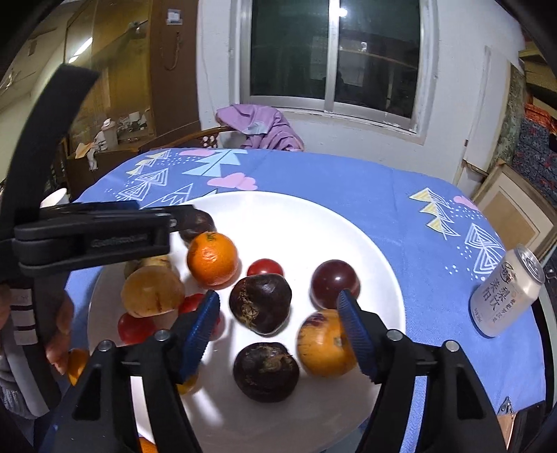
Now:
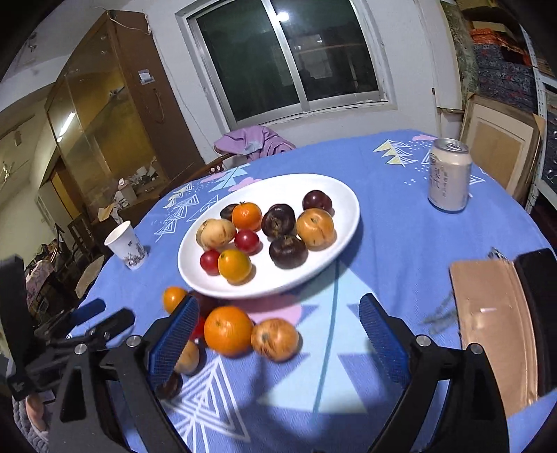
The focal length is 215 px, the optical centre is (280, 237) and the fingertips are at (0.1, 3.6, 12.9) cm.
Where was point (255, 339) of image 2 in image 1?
out of view
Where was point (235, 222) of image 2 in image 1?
[191, 267]
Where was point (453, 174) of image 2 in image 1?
[517, 304]
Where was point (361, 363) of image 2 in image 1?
out of view
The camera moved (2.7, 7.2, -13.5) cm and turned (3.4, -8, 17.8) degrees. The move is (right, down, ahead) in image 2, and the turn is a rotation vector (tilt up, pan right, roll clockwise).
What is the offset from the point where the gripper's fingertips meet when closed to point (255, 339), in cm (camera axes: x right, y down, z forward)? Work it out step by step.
Same point in image 1: out of view, so can't triangulate
Estimated depth: about 16.7 cm
Right of the camera: about -2.1 cm
Down from the camera: about 8.7 cm
From the fingertips = (right, down, depth) - fingertips = (-2.1, 8.7, 16.7) - (0.1, 3.6, 12.9) = (-2.2, 5.1, 3.8) cm
Between the fingers? no
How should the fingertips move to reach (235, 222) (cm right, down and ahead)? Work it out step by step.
Same point in image 1: (191, 267)
Lens distortion: small
Without the rotation = (191, 267) rotated by (-3.4, 8, -17.8) degrees = (238, 299)
Disparity in y = 299 - 222 = 77 px
Pixels from centre = 299 - 237 = 62 px
Depth = (focal length * move down - pixels from centre * move ahead) / disparity = (215 * 7.2 - 62 * (-13.5)) / 77 = (1548 - (-837)) / 77 = 2385 / 77 = 31.0 cm
Right of the camera: about -6.6 cm
Down from the camera: about -2.3 cm
From the fingertips = (right, down, depth) - fingertips = (-6.6, -2.3, 31.0) - (0.1, 3.6, 12.9) = (-6.7, -5.9, 18.1) cm
Between the fingers? no
